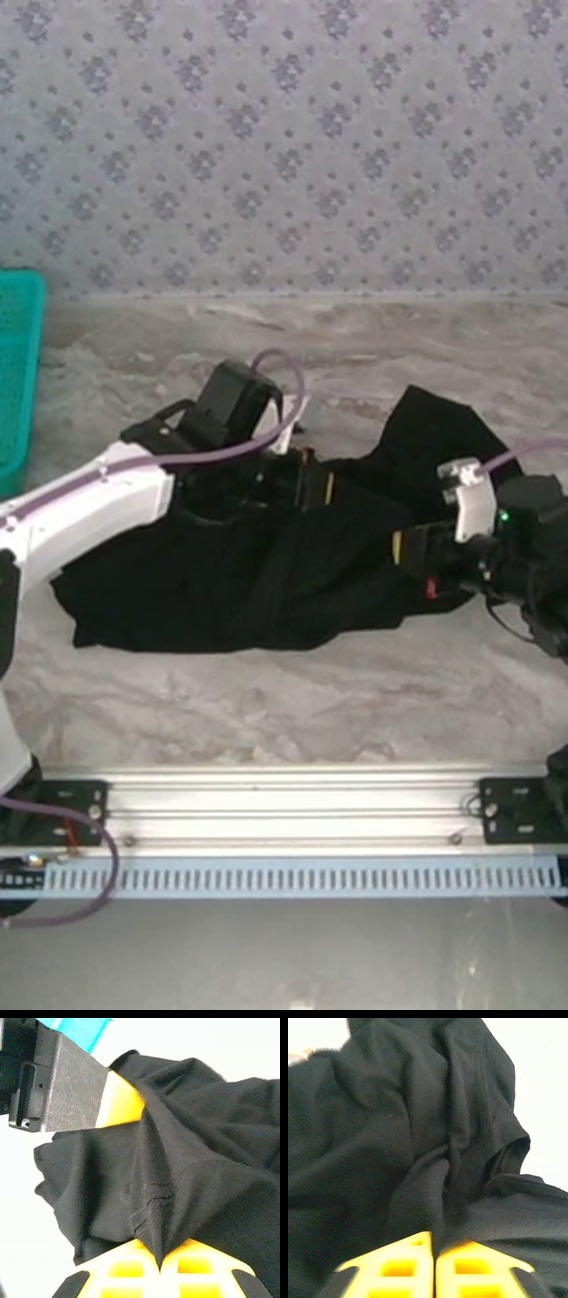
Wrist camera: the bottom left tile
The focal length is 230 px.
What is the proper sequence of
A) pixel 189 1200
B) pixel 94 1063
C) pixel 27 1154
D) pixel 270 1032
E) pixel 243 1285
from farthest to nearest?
pixel 27 1154
pixel 270 1032
pixel 94 1063
pixel 189 1200
pixel 243 1285

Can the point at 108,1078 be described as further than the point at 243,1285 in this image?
Yes

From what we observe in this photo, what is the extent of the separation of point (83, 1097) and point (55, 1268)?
0.297 metres

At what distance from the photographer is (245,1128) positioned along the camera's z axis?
221 millimetres

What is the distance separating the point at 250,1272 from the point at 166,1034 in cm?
45.6

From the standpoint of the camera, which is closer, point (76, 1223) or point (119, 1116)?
point (119, 1116)

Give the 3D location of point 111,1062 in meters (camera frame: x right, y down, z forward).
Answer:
(-0.060, -0.206, 0.496)

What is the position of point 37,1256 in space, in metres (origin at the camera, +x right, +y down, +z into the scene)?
(-0.164, 0.158, 0.376)

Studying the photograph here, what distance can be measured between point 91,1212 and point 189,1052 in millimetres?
302

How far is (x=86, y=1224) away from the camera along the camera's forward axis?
21.3 cm

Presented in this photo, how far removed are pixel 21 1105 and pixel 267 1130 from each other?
20.5 centimetres

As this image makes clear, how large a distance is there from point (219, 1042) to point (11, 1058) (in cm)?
31.1

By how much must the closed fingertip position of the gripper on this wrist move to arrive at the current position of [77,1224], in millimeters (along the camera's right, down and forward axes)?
(-65, 25, 118)

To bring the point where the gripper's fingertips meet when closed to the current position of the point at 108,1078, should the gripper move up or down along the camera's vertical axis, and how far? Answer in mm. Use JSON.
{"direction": "up", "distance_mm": 84}

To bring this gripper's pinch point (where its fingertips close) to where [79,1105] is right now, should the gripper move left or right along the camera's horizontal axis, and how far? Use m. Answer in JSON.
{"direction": "left", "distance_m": 0.045}

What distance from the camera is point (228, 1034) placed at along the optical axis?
0.337 metres

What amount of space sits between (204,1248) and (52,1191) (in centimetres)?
37.0

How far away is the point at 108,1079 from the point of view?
0.140 meters

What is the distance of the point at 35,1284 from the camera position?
1.157 feet

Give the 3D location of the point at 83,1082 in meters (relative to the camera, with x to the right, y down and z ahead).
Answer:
(-0.033, -0.045, 0.139)

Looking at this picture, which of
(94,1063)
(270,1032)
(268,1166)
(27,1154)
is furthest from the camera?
(27,1154)

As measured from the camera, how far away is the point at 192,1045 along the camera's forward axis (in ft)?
1.222

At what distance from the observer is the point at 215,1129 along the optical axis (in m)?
0.233

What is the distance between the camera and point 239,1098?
0.829ft

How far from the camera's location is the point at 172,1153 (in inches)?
4.07

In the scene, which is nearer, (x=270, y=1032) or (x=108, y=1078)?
(x=108, y=1078)

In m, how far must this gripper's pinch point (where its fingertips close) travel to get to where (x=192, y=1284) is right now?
0.036
